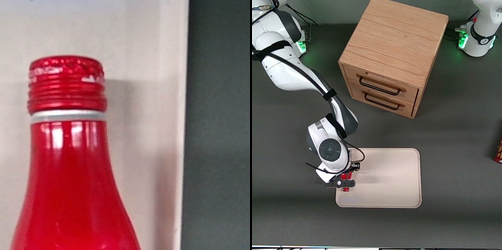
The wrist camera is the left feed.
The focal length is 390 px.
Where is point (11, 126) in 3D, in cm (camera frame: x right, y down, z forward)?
(-4.9, 0.1, 16.7)

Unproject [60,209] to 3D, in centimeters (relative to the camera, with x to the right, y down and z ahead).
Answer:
(-2.1, 2.8, 12.5)

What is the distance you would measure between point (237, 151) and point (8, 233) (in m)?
0.109

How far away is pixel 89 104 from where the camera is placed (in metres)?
0.132

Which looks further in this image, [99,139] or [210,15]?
[210,15]

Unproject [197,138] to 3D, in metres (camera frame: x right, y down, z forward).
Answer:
(0.032, 0.006, 0.178)

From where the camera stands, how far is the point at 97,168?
0.131 meters

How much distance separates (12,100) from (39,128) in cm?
4.1

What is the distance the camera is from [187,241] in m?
0.176

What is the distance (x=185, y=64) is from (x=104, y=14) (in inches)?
1.62

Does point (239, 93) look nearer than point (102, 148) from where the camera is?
No

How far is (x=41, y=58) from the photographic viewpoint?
0.133 metres

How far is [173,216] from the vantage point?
0.168 meters

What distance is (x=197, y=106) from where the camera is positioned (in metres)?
0.178

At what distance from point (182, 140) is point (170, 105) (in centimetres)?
1.6

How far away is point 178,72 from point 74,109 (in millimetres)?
59

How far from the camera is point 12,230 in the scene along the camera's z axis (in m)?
0.166

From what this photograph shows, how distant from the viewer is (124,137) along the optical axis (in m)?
0.172

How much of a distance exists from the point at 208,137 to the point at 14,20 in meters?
0.099

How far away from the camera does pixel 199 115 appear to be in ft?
0.584

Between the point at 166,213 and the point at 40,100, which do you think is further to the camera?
the point at 166,213
